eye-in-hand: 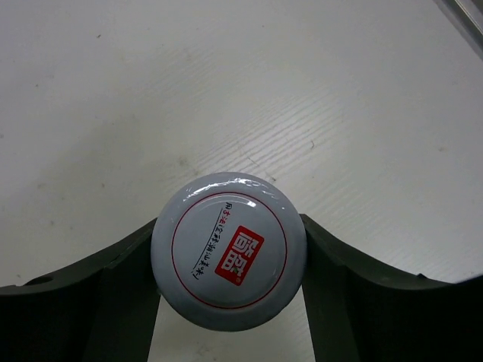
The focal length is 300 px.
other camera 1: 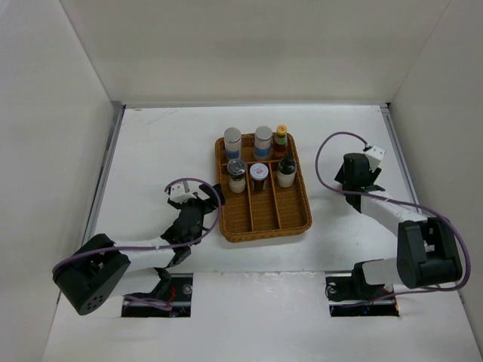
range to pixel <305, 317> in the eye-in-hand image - 20.1 cm
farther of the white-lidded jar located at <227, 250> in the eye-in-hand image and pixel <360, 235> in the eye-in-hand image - Pixel <360, 235> in the eye-in-hand image
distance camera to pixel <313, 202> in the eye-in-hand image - 21.1 cm
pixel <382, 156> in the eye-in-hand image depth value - 21.4 cm
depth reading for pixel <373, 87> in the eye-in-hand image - 22.1 cm
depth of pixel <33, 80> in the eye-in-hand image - 23.0 cm
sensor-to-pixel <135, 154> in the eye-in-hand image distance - 22.0 cm
